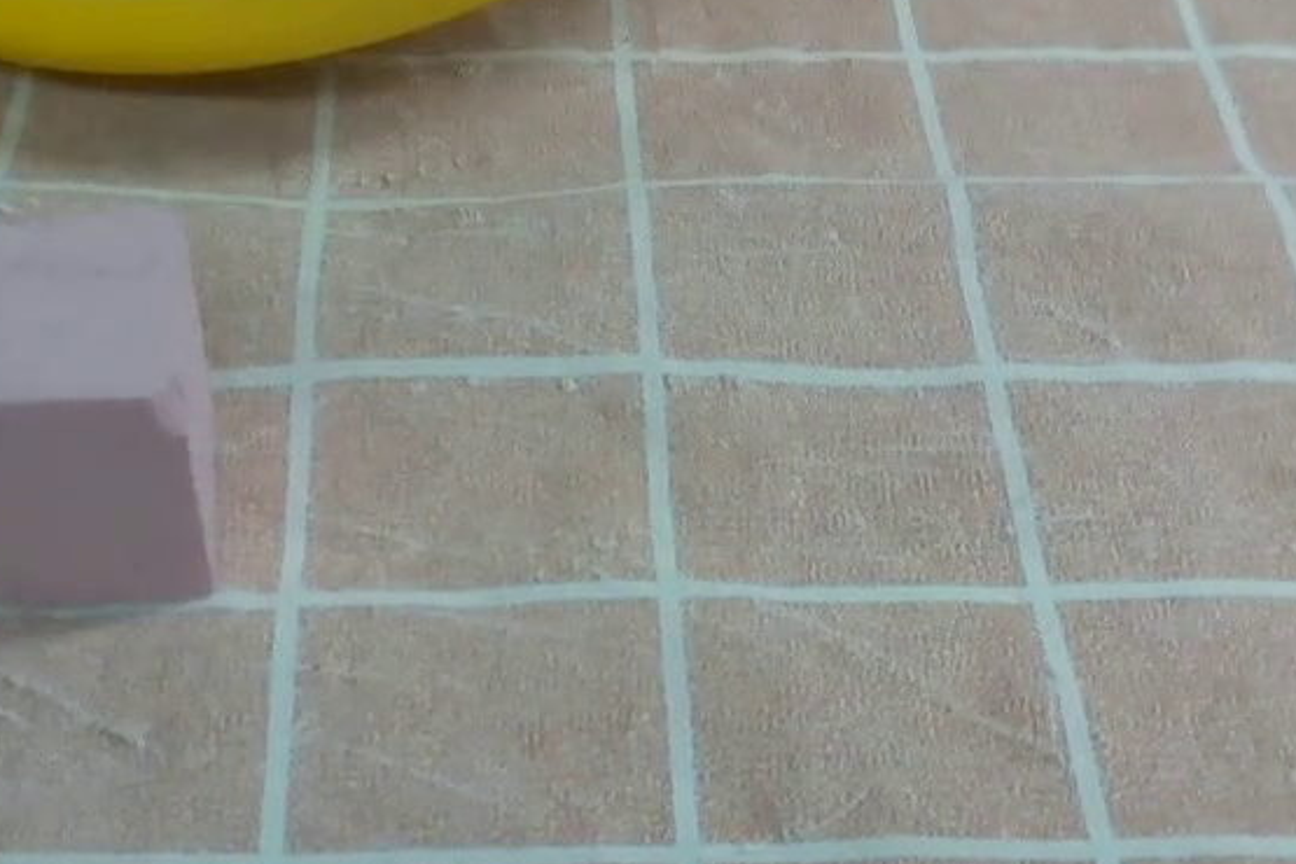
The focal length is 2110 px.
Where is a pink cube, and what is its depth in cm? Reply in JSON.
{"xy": [43, 356], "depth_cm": 24.4}
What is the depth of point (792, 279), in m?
0.307
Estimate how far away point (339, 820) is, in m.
0.243
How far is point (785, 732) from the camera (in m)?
0.254
